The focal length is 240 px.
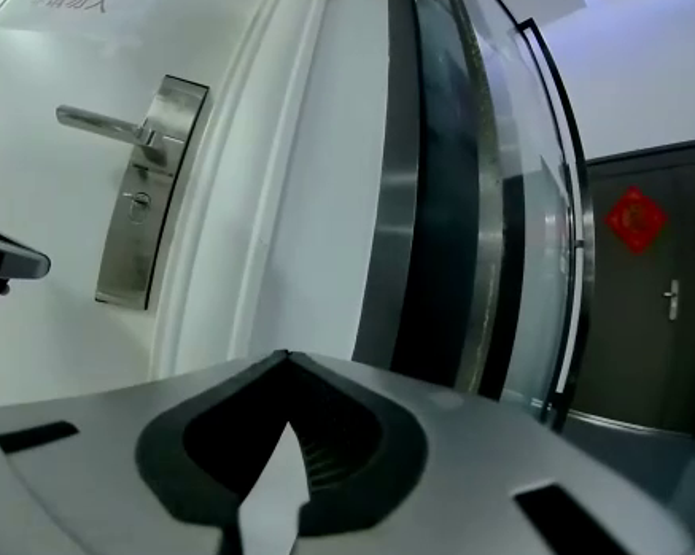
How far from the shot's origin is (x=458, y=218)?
1.124ft

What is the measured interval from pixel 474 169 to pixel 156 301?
1.567 feet

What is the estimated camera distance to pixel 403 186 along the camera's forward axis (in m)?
0.379

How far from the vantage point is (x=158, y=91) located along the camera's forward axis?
204mm

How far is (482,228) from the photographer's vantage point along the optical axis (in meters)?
0.316

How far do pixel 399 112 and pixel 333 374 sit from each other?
468 millimetres

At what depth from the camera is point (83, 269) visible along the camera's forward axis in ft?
0.612

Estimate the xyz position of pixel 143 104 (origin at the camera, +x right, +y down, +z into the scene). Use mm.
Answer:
(-267, -234, 197)

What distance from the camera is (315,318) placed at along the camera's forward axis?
364 mm

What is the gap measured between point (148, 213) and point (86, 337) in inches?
7.39

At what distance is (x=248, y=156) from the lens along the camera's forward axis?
10.19 inches

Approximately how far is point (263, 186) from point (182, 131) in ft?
0.474

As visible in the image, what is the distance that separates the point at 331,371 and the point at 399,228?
1.037 feet

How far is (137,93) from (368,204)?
40.4 cm

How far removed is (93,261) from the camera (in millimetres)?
193

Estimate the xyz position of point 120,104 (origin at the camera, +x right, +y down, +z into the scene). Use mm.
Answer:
(-296, -230, 177)

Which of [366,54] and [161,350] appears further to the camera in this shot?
[366,54]

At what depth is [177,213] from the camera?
0.248 m

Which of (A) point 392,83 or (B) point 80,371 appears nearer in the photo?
(B) point 80,371

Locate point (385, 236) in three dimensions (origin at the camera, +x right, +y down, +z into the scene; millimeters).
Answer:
(64, -67, 397)
